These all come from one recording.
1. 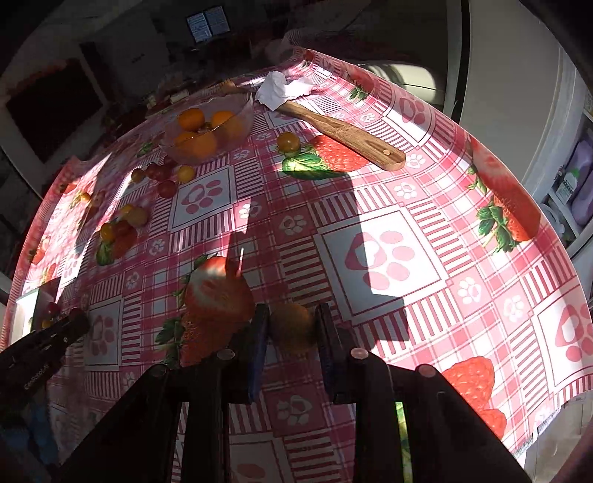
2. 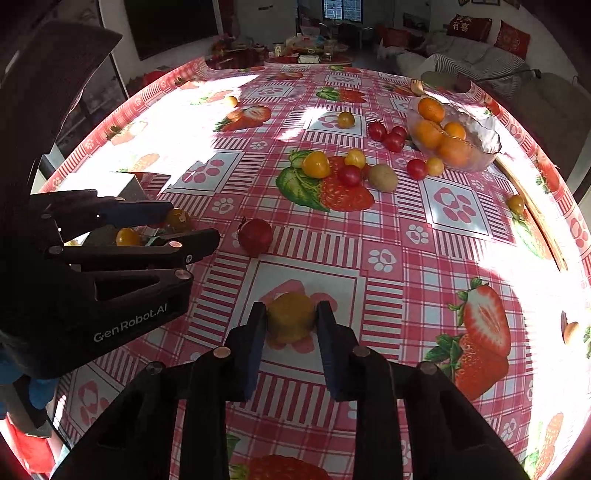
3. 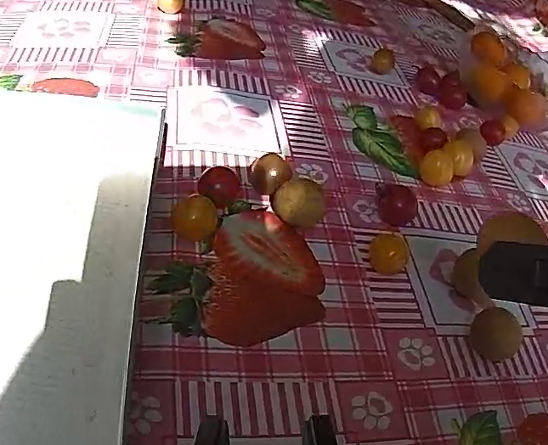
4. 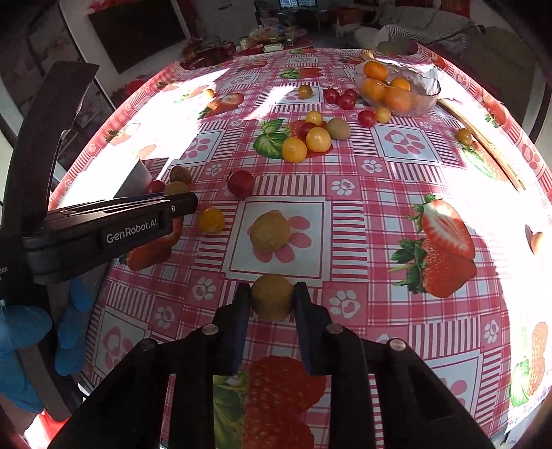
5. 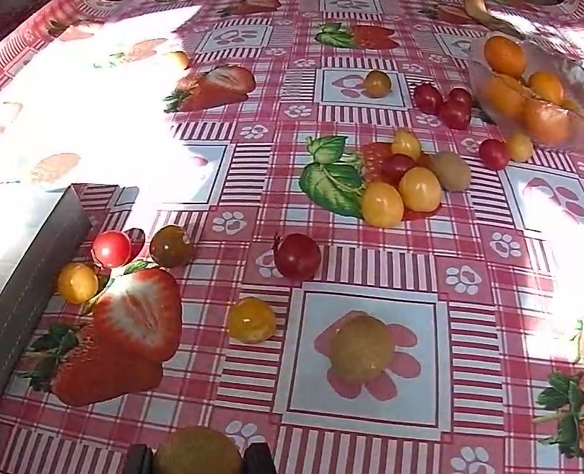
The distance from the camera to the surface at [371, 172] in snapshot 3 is 32.7 centimetres.
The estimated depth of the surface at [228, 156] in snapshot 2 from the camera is 22.2 centimetres.
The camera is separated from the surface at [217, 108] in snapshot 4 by 29.3 centimetres.
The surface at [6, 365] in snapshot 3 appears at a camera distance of 17.9 centimetres.
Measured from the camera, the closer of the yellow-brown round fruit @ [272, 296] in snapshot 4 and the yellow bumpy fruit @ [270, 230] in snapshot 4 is the yellow-brown round fruit.
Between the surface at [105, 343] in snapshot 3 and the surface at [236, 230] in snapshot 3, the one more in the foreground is the surface at [105, 343] in snapshot 3.
